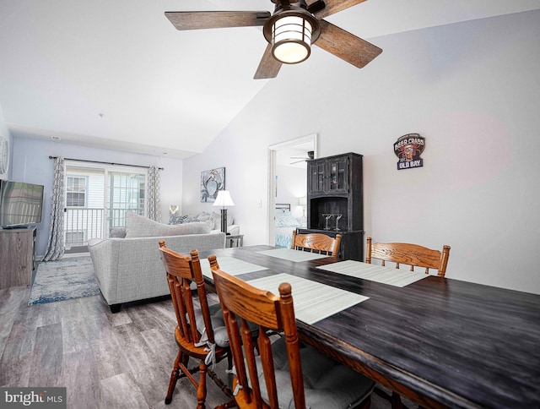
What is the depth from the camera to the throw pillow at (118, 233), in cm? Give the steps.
Edge pixels: (109, 232), (125, 232)
Real span across the view ~ 23.2 cm
Span in pixels = 125 - 109 = 16 px
Focal length ~ 260 px
Distance = focal length * real span / span in pixels = 260 * 23.2 / 16 = 377.0 cm
